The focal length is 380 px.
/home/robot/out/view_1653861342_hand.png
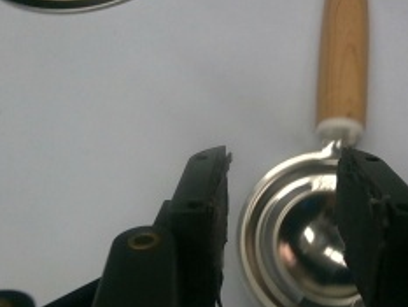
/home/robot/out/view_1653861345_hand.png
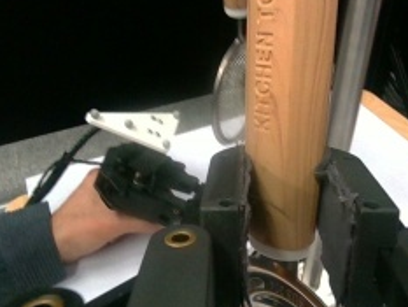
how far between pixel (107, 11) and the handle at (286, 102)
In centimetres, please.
Best guess: 120.1 centimeters.
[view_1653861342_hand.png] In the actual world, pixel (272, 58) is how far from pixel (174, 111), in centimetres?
approx 5.8 centimeters
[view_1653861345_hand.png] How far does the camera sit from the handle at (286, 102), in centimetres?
I'd say 9.0 centimeters.
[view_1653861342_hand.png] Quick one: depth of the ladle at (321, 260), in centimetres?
It's about 13.8 centimeters away.
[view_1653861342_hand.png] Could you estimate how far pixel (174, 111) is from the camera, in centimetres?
Around 19.1 centimeters.
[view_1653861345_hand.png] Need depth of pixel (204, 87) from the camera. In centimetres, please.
It's roughly 148.1 centimeters from the lens.
